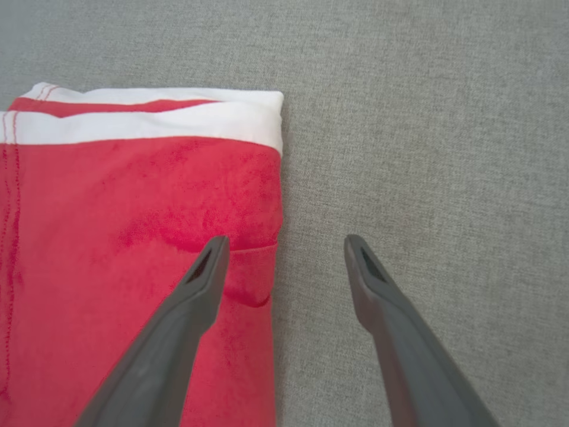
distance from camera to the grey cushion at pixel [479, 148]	127 millimetres
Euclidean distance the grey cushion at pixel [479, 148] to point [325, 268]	89 millimetres
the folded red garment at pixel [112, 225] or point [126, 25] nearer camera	The folded red garment at pixel [112, 225]
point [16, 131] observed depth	140 millimetres
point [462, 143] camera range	129 millimetres
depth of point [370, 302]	78 millimetres
